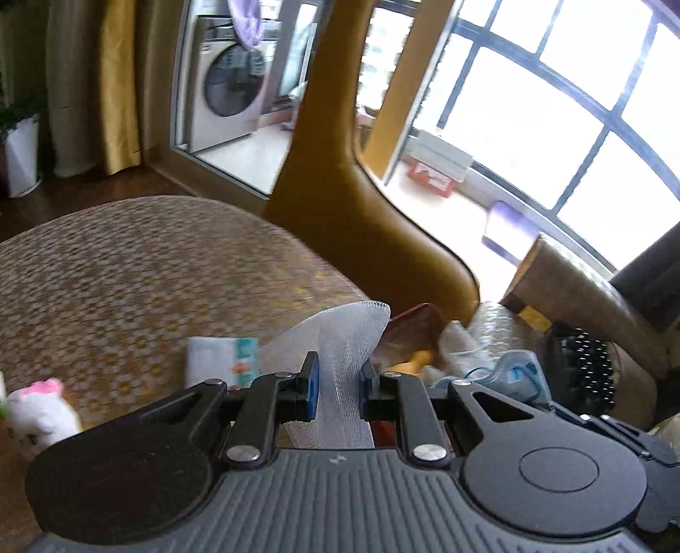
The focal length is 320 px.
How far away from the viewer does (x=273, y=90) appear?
76.91 inches

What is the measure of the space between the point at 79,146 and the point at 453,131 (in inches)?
95.83

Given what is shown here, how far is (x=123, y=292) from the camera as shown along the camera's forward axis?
38.7cm

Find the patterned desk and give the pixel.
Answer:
(128, 272)

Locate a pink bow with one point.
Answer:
(51, 386)

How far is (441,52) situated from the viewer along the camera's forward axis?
26.59 inches

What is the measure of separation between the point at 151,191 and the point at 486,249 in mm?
1894

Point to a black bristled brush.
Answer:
[591,366]

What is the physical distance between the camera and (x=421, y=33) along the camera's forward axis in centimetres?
62.6

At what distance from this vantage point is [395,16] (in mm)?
1721

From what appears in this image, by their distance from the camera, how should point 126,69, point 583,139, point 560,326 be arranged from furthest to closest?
point 583,139 → point 126,69 → point 560,326

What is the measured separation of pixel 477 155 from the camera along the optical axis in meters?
2.091

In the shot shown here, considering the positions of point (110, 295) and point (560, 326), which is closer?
point (110, 295)

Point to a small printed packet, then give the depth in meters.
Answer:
(221, 360), 0.345 meters

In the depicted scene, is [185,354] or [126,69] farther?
[126,69]

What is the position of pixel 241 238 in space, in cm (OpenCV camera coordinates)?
(-16.2, -7.5, 52.3)

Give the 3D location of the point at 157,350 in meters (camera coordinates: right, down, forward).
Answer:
(-0.227, 0.086, 0.351)

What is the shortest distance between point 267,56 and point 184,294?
1.844 meters

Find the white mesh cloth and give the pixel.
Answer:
(340,362)

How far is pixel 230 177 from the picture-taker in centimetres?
126.6

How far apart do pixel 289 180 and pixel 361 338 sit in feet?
2.409

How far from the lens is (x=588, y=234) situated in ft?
6.175
